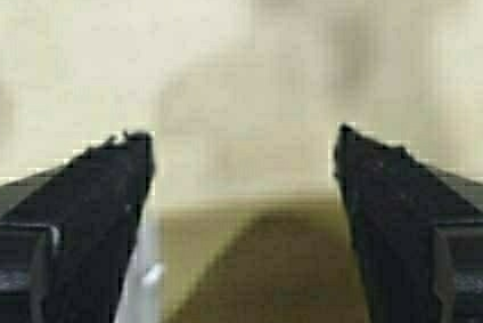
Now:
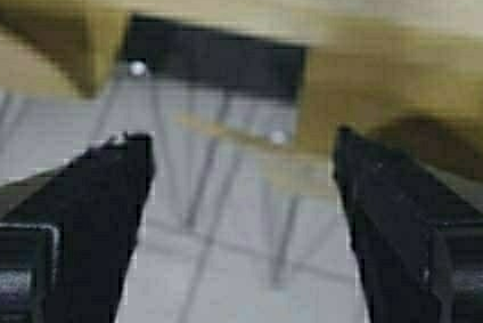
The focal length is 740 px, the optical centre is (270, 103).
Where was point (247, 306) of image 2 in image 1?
out of view
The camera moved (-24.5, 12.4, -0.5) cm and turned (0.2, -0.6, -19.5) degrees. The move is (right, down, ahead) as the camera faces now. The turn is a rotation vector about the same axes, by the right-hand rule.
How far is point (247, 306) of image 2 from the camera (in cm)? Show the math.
Same point in image 1: out of view, so can't triangulate
Estimated depth: about 123.9 cm
